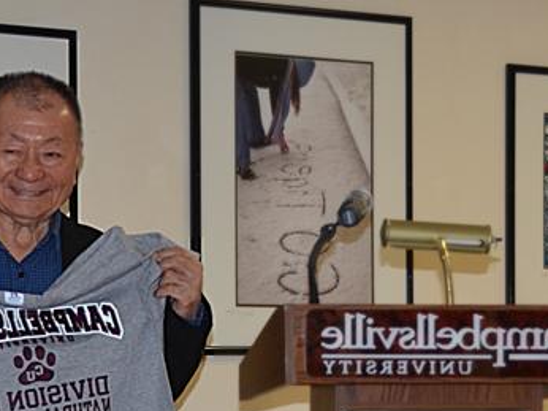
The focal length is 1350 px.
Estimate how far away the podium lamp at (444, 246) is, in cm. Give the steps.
Opposite edges: (381, 241), (500, 241)
Real size ≈ 23.6 cm
Apparent size = 500 - 381 = 119 px
Distance from the camera = focal length · real size / apparent size = 1350 · 23.6 / 119 = 267.7 cm
